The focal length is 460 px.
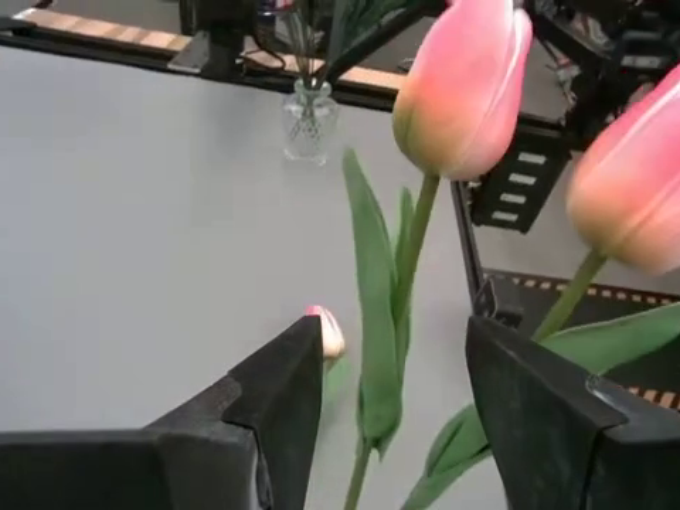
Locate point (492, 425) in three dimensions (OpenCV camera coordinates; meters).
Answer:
(0.031, 0.034, 0.091)

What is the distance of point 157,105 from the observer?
0.668 m

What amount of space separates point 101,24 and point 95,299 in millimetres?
657

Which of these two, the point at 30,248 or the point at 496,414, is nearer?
the point at 496,414

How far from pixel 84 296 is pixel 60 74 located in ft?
1.470

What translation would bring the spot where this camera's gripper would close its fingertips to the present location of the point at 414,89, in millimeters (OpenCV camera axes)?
(5, -60, 0)

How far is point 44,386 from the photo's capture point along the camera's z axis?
355mm

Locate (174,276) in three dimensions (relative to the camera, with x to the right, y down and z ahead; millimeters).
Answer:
(-160, 21, 449)

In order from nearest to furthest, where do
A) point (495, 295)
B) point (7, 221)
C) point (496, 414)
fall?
1. point (496, 414)
2. point (495, 295)
3. point (7, 221)

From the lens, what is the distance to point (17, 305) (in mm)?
402

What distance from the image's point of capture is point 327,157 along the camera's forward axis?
0.629 m

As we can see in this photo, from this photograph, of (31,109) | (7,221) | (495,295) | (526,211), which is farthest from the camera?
(526,211)

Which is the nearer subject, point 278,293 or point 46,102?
point 278,293

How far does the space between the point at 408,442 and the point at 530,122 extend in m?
0.617

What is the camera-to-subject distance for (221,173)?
57.7 centimetres

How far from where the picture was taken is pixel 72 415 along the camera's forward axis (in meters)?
0.342

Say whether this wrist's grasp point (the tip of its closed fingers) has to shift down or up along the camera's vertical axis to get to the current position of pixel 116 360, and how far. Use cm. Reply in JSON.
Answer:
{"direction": "down", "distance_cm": 6.6}

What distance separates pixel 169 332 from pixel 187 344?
0.84 inches

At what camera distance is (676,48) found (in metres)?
0.554

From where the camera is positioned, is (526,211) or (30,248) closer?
(30,248)

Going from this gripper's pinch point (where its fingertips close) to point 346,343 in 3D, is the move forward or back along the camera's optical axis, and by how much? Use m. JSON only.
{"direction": "forward", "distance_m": 0.314}

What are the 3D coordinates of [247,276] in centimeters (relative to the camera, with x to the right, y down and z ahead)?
(-9.2, 2.2, 46.2)

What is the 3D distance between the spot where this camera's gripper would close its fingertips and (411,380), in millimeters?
313

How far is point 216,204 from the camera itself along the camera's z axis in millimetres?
533

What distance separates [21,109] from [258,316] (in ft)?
1.510

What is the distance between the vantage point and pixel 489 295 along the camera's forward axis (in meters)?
0.427

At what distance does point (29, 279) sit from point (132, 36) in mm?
590
